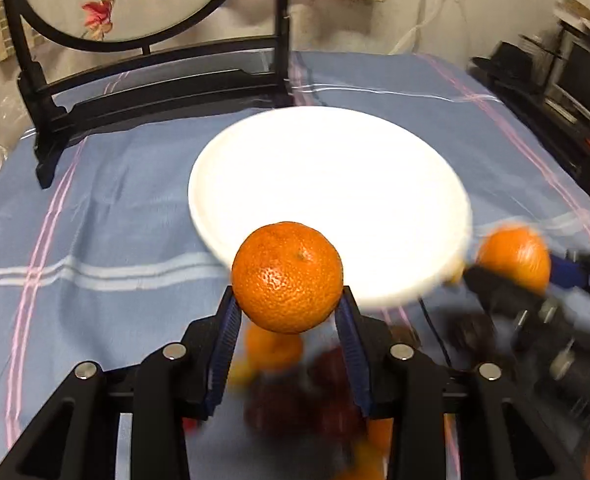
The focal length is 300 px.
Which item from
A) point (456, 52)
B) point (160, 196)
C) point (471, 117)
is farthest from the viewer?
point (456, 52)

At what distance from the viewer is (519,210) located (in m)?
0.291

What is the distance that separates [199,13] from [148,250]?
0.899 ft

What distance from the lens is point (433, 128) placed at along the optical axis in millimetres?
387

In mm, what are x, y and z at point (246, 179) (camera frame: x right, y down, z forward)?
(-47, -59, 289)

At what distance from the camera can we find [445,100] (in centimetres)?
44.8

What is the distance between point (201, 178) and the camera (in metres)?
0.255

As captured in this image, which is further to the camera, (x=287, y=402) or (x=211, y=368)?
(x=287, y=402)

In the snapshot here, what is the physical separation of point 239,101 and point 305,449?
1.372 ft

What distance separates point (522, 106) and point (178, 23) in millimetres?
1196

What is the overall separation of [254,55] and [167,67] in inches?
6.71

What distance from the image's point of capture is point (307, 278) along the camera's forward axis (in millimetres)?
100

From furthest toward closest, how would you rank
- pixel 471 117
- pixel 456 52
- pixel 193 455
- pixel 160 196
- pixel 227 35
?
1. pixel 456 52
2. pixel 227 35
3. pixel 471 117
4. pixel 160 196
5. pixel 193 455

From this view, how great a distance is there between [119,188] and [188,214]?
0.095 meters

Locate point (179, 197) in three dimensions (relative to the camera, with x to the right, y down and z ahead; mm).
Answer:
(-116, -42, 284)

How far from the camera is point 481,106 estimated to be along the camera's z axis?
1.440 feet

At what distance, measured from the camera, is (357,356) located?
0.275 ft

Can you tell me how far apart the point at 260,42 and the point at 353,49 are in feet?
2.756

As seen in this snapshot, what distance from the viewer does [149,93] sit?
0.321 m

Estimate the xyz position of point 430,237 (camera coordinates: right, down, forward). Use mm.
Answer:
(121, -1, 250)

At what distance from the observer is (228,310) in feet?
0.326

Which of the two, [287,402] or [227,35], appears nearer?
[287,402]
